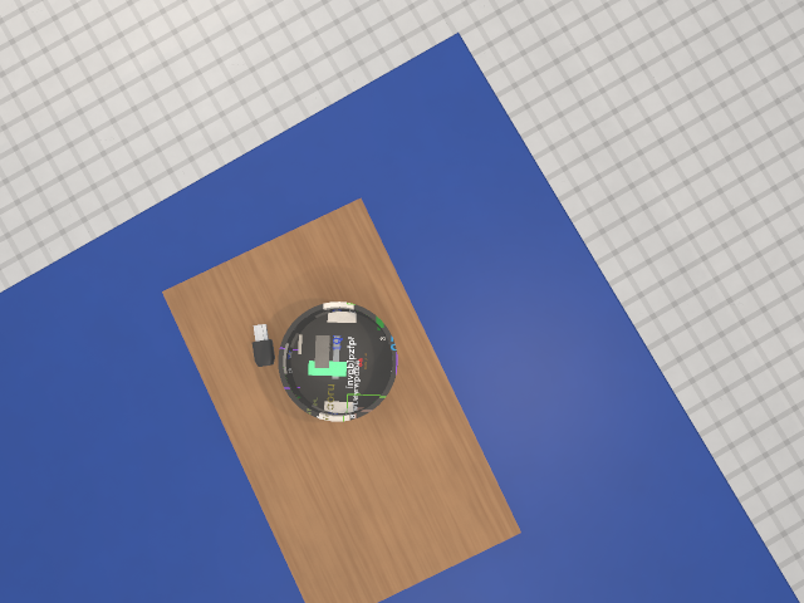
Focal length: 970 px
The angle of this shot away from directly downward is 4 degrees.
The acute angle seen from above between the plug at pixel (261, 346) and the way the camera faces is 8 degrees.
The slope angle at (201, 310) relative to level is 0 degrees.
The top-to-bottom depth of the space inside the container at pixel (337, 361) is 5.3 cm.
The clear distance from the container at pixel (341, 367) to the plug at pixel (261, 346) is 1.0 cm.
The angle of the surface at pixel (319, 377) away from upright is 90 degrees.
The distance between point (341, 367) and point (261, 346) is 7.6 cm.
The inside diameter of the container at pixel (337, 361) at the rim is 9.7 cm.
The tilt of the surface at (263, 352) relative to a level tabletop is 1 degree.
